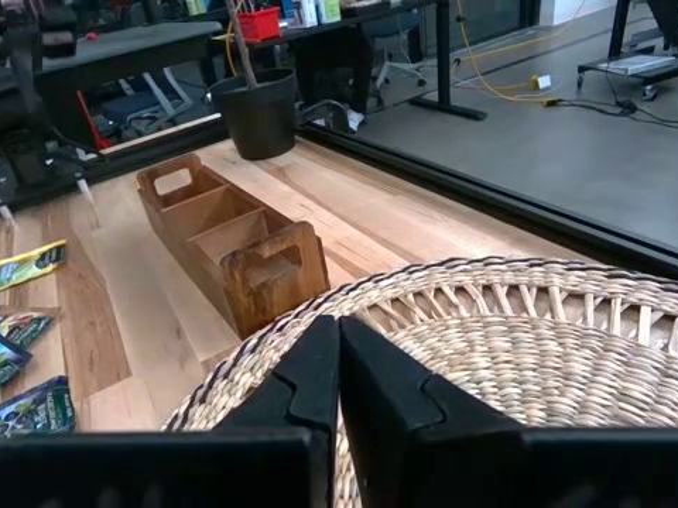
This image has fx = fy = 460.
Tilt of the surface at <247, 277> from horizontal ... 86 degrees
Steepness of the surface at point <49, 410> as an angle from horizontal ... 5 degrees
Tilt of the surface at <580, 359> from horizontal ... 1 degree
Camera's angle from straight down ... 58 degrees
